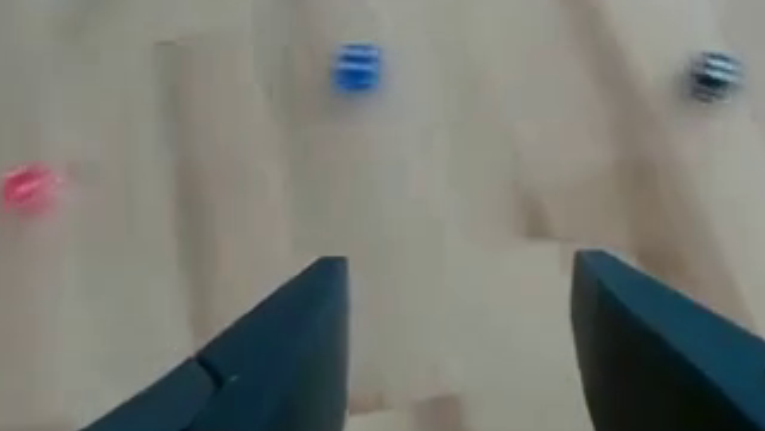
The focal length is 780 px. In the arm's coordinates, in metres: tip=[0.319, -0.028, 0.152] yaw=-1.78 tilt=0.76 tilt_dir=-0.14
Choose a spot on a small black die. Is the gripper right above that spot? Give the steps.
Small black die: pixel (718, 65)
Where the gripper would land: (466, 407)
Gap right in the image ~ 0.095 m
Gap up in the image ~ 0.118 m
Image right, in the arm's axes = (cos(yaw), sin(yaw)) = (cos(-1.78), sin(-1.78)) = (-0.208, -0.978)
Image up, in the arm's axes = (-sin(yaw), cos(yaw)) = (0.978, -0.208)
Move = gap right * image right + gap up * image up = 0.095 * (-0.208, -0.978) + 0.118 * (0.978, -0.208) = (0.096, -0.117) m
Target = tip + move = (0.319, -0.028) + (0.096, -0.117) = (0.415, -0.145) m
Length of the move = sqrt(0.096**2 + (-0.117)**2) = 0.151 m
Lined up (within 0.02 m)? 0.151 >= 0.02, so no
